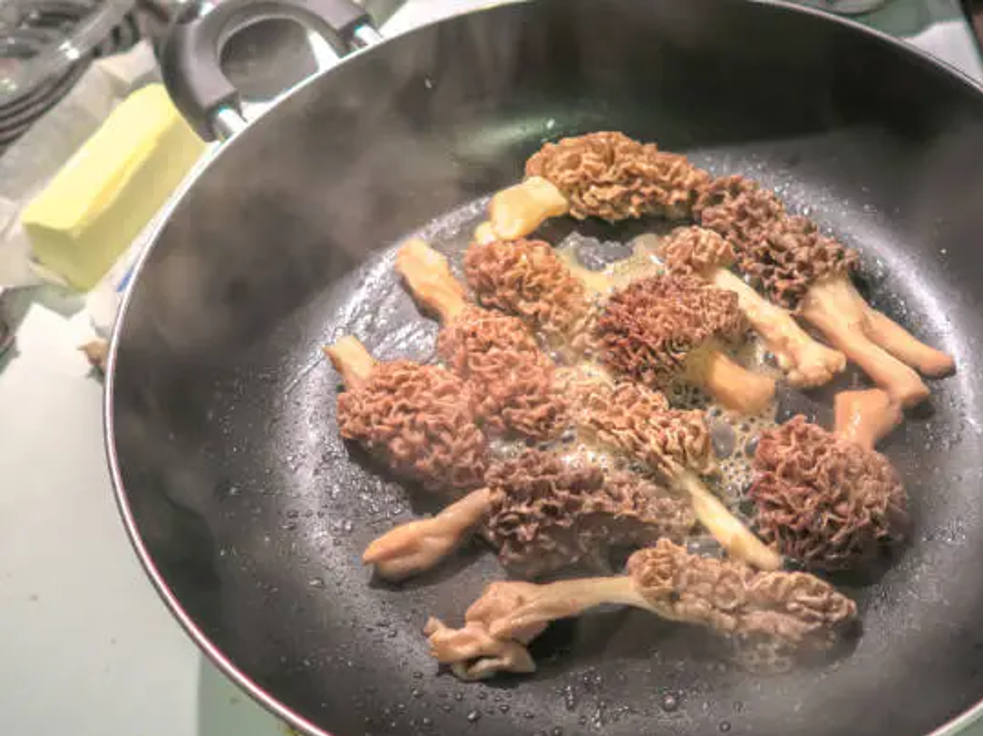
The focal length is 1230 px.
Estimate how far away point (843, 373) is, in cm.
36.3
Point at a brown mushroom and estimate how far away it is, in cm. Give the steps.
Position in the image: (662, 592)
Opposite edges: (424, 629), (852, 603)
Span in the image = √((852 − 424)² + (629 − 603)²) = 429 px
Actual span ≈ 10.9 cm
Depth = focal length × actual span / span in the image = 1230 × 10.9 / 429 = 31.3 cm
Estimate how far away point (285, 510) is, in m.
0.352
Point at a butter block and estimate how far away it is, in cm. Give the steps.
Position in the image: (110, 187)
Opposite edges: (46, 267), (174, 106)
Span in the image = √((174 − 46)² + (267 − 106)²) = 206 px
Actual span ≈ 6.7 cm
Depth = focal length × actual span / span in the image = 1230 × 6.7 / 206 = 40.0 cm
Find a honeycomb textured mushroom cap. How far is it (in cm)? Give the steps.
Position in the image: (744, 603)
Opposite edges: (629, 567), (837, 632)
Span in the image = √((837 − 629)² + (632 − 567)²) = 218 px
Actual span ≈ 5.5 cm
Depth = focal length × actual span / span in the image = 1230 × 5.5 / 218 = 31.0 cm
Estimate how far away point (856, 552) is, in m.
0.327
